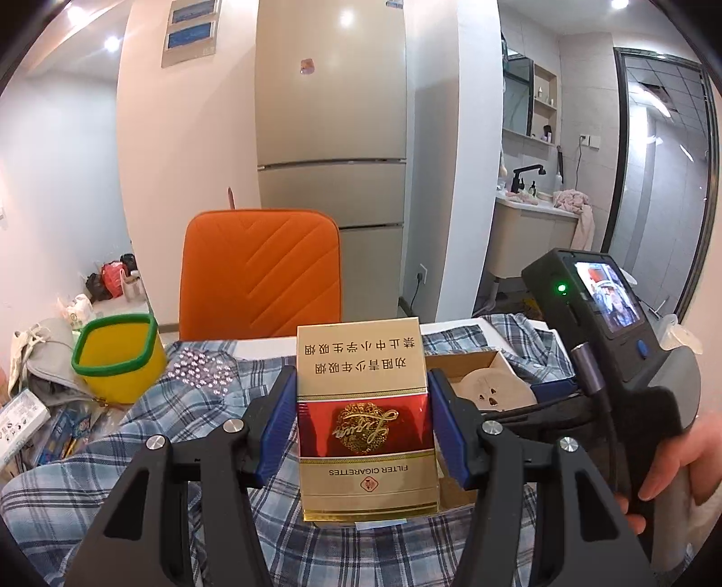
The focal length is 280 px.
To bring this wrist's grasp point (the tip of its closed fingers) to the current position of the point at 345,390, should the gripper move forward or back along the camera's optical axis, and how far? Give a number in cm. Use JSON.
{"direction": "back", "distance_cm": 1.8}

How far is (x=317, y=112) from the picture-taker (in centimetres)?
75.0

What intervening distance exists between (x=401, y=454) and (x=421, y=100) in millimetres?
1551

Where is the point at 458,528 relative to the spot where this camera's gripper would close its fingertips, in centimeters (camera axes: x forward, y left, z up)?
(5.0, -9.2, -17.5)

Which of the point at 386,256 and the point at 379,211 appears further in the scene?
the point at 386,256

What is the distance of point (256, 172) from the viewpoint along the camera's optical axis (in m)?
1.229

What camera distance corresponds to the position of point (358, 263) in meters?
1.067

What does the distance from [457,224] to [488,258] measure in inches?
15.14

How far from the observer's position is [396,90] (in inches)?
29.58

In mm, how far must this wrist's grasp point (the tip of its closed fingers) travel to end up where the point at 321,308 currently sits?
321

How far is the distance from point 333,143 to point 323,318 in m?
0.666

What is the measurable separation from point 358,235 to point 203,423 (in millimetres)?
864

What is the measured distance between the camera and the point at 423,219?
54.70 inches

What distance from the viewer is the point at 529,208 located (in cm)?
115.8

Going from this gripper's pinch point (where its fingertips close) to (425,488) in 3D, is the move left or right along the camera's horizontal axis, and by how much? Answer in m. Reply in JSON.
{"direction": "right", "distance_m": 0.028}

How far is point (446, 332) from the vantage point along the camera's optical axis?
0.441 metres

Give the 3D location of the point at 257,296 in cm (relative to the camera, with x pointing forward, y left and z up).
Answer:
(47.8, 18.3, 0.8)

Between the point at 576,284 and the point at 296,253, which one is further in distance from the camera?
the point at 296,253

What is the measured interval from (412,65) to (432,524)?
1760mm

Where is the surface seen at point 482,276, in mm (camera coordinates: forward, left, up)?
(1562, -746, 153)

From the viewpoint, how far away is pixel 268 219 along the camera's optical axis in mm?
439

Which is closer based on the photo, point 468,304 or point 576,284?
point 576,284

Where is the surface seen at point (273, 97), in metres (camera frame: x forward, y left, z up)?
(0.688, 0.279, 0.660)

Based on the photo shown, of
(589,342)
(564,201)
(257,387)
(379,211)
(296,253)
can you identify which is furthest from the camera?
(564,201)

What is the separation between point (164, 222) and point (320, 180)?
102.2 cm

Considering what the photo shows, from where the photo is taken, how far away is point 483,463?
6.4 centimetres

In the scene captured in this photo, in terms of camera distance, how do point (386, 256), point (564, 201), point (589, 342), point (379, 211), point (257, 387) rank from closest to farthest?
point (589, 342) → point (257, 387) → point (379, 211) → point (386, 256) → point (564, 201)
